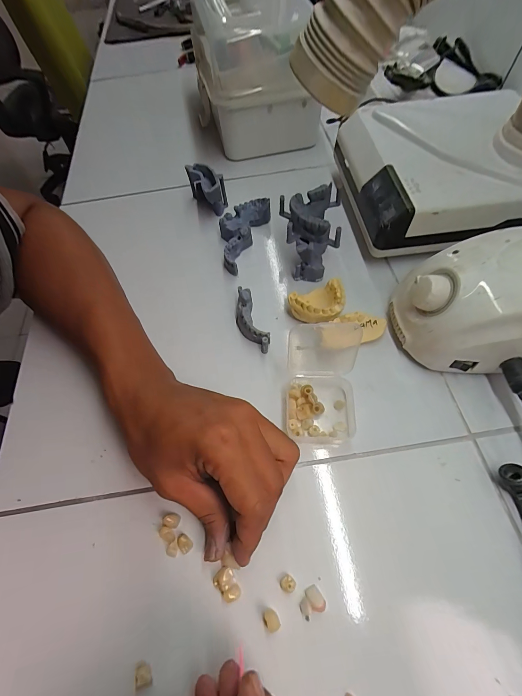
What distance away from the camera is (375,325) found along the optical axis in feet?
0.946

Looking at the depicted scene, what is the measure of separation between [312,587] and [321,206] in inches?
13.52

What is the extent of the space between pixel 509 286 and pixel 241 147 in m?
0.428

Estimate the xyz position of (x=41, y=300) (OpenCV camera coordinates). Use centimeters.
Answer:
(-19.8, -4.0, 27.1)

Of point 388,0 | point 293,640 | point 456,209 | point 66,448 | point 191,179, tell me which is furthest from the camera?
point 191,179

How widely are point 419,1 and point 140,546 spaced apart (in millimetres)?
410

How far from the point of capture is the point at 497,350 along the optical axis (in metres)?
0.236

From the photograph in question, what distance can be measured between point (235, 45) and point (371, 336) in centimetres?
37.4

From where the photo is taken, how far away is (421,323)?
0.850 feet

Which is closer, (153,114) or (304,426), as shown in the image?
(304,426)

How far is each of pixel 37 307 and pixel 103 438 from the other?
0.149 m

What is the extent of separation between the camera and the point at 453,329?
0.238 metres

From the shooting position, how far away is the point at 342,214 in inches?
13.33

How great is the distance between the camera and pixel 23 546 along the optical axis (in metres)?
0.210

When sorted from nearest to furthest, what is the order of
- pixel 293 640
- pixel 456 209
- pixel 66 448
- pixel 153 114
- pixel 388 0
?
1. pixel 293 640
2. pixel 388 0
3. pixel 66 448
4. pixel 456 209
5. pixel 153 114

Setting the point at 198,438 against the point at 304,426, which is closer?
the point at 198,438

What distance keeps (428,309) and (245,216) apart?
0.789ft

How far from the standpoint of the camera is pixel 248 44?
0.388m

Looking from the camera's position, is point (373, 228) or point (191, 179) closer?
point (373, 228)

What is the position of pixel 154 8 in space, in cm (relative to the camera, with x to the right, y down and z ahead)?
(-21.7, -68.1, 67.6)

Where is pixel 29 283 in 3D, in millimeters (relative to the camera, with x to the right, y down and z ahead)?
(-202, -53, 264)

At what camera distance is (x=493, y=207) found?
289 mm

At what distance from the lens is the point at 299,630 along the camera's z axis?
0.179 meters
